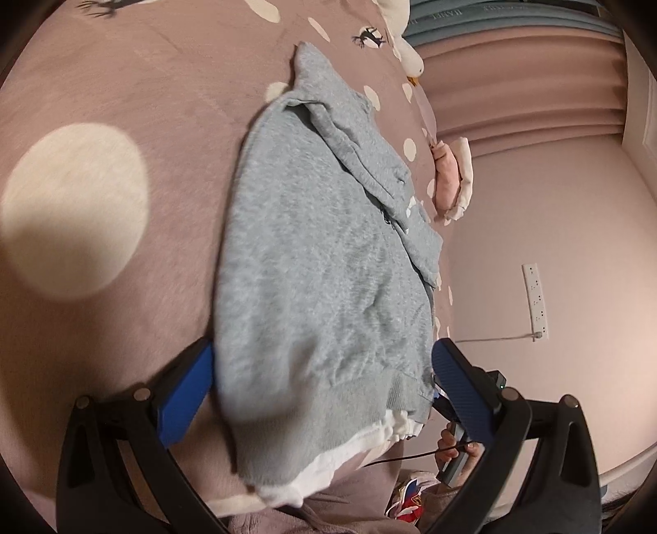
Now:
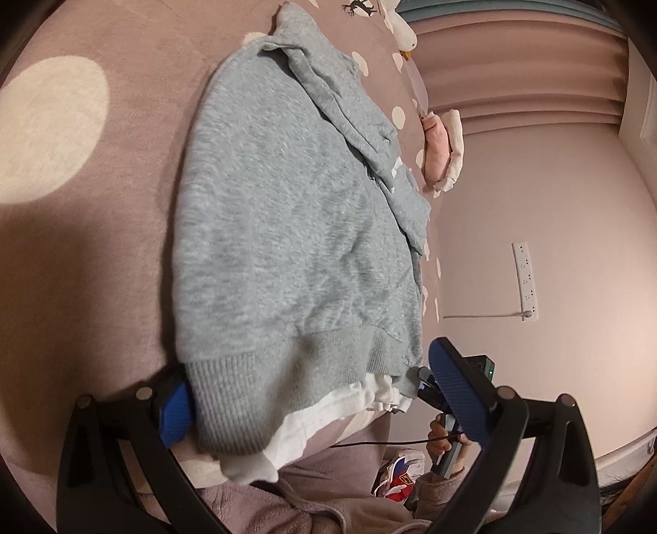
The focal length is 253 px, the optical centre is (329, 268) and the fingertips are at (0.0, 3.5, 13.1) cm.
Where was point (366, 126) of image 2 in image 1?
[382, 171]
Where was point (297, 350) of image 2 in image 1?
[330, 400]
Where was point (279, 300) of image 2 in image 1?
[313, 358]
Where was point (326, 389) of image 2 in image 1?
[354, 429]
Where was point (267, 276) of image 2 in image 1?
[303, 342]
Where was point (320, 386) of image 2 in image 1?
[349, 427]
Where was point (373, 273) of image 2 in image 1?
[393, 323]
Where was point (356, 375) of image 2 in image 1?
[378, 415]
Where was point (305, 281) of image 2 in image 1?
[334, 336]
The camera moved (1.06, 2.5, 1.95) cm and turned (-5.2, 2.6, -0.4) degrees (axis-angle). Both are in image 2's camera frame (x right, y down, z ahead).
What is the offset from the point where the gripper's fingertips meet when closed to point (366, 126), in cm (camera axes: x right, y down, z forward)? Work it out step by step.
Match in image 1: (382, 171)
Lens distortion: too large to triangulate
Estimated depth ≈ 25.5 cm
Right of the camera ≈ 4.2 cm
Down from the camera ≈ -16.4 cm
Offset = (right, down, depth) - fingertips = (4.2, -16.4, 25.5) - (0.0, 3.5, 13.1) = (4.2, -19.9, 12.4) cm
Would closing now pinch that exact spot? no
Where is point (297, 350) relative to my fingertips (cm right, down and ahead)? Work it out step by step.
Match in image 1: (330, 400)
Lens distortion: too large to triangulate
Estimated depth ≈ 13.0 cm
Right of the camera ≈ -1.7 cm
Down from the camera ≈ 4.4 cm
Offset = (right, down, depth) - fingertips = (-1.7, 4.4, 13.0) - (0.0, 3.5, 13.1) = (-1.7, 0.9, -0.1) cm
Would closing now pinch that exact spot? yes
